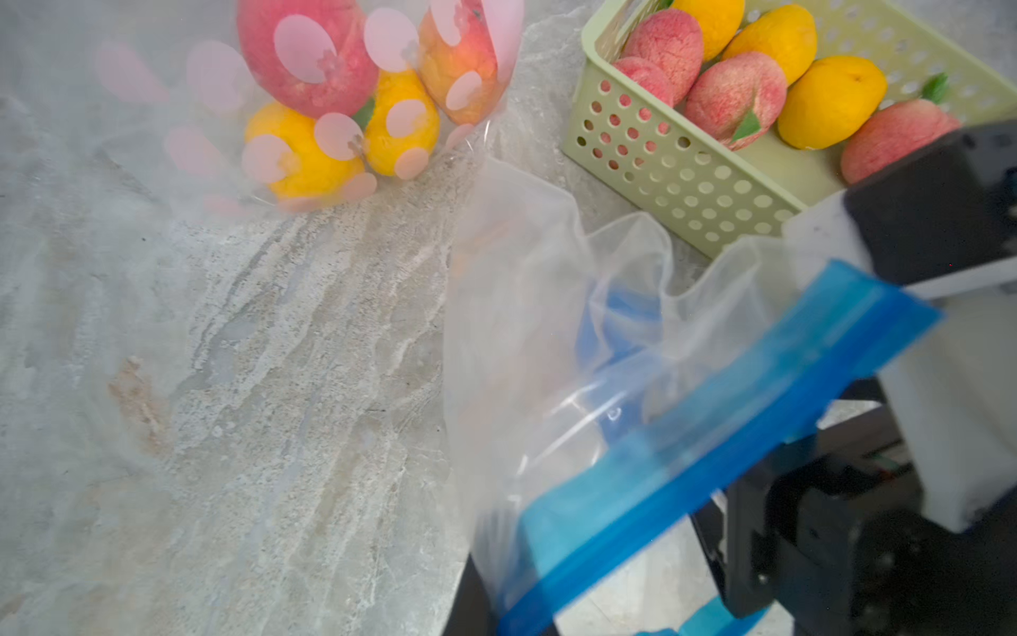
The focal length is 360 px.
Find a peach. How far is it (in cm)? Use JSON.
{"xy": [739, 94], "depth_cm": 25.8}
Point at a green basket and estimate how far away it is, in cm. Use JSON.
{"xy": [718, 195], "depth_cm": 23.7}
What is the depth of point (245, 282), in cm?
23.0
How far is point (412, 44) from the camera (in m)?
0.165
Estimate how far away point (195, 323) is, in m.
0.220
